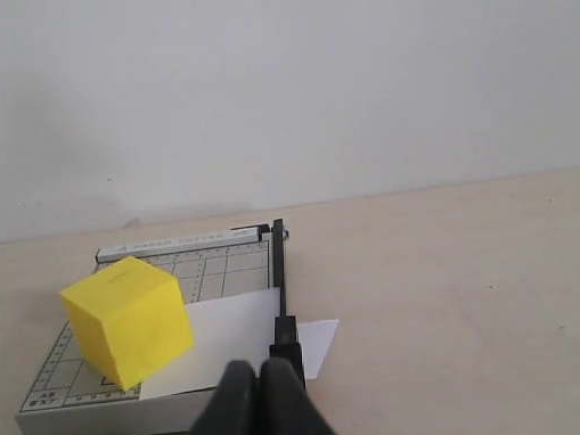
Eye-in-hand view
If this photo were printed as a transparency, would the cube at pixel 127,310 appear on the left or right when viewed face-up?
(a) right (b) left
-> b
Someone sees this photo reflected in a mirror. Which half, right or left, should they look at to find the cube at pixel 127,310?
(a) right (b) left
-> a
